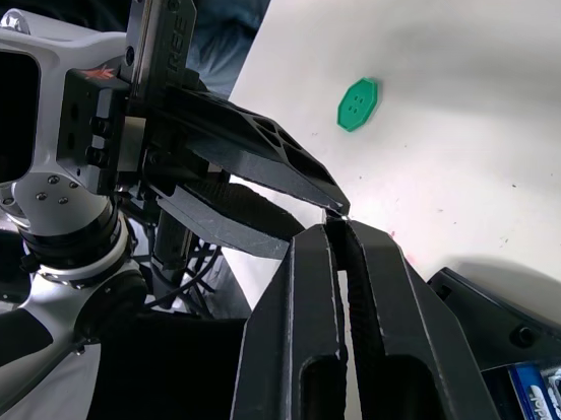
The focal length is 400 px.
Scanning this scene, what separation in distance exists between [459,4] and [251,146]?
0.24 meters

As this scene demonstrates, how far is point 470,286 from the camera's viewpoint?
0.18m

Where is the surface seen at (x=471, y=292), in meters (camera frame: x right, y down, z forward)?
(0.085, 0.037, 0.175)

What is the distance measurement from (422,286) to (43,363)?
0.32 metres

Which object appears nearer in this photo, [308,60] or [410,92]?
[410,92]

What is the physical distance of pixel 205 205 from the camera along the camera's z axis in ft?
0.43

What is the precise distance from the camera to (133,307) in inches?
12.30

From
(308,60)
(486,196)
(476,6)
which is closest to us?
(486,196)

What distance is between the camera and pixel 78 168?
0.15 meters

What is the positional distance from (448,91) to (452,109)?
15 mm

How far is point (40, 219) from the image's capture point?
0.791 ft

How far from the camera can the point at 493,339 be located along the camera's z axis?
0.522ft

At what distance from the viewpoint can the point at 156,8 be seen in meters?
0.13

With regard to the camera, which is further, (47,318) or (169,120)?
(47,318)

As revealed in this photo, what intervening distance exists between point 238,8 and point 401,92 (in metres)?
0.66

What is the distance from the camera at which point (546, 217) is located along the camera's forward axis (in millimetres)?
180

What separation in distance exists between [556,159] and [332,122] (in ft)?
0.68

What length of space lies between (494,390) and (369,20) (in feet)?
1.07

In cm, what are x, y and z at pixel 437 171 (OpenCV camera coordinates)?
(9.7, -2.4, 24.4)

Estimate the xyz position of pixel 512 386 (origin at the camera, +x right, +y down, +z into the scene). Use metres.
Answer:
(0.090, 0.068, 0.150)

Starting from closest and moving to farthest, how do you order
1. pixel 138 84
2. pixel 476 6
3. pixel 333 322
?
pixel 333 322, pixel 138 84, pixel 476 6

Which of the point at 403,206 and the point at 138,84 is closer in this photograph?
the point at 138,84

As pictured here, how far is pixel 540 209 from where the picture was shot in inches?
7.21
